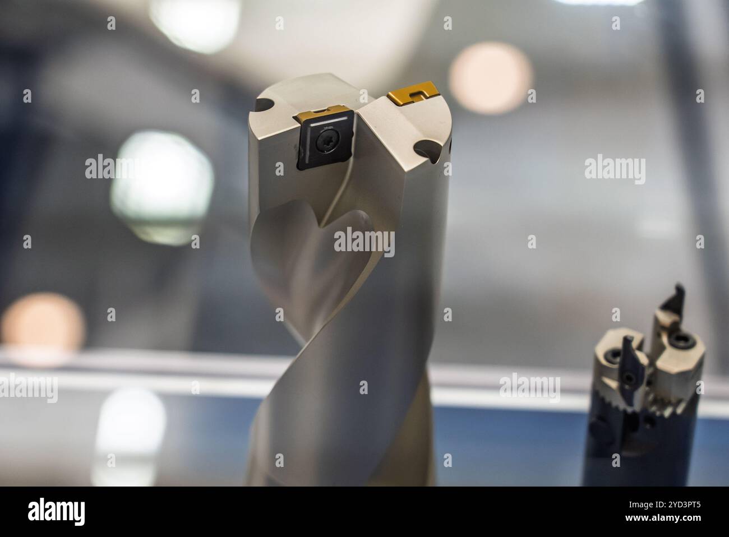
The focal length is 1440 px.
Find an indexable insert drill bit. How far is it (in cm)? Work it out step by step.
Location: (349, 275)
Opposite edges: (345, 482), (349, 86)
Span in the image = sqrt((349 - 345)^2 + (482 - 86)^2) = 396 px
Physical span ≈ 10.0 cm
Distance from the camera = focal length * physical span / span in the image = 1440 * 10.0 / 396 = 36.4 cm
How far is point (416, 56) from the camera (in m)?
0.498
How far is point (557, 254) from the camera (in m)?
0.473
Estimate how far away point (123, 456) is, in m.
0.435
